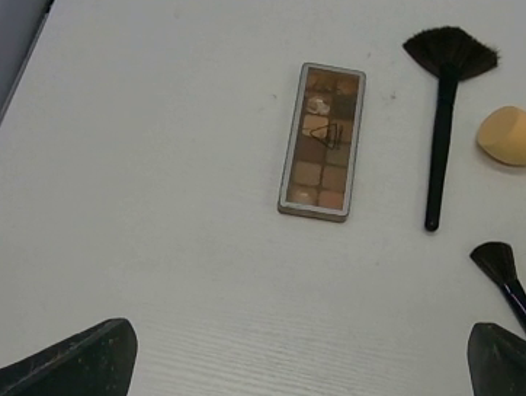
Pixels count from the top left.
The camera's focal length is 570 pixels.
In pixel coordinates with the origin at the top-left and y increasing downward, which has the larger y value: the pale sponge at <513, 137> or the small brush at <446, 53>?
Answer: the pale sponge
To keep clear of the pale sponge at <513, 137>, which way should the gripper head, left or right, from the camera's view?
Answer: left
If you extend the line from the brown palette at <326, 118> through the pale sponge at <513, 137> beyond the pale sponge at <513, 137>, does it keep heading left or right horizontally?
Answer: right
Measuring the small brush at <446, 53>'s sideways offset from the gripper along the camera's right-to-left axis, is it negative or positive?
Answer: negative
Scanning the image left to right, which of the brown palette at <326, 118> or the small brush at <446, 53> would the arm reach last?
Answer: the small brush
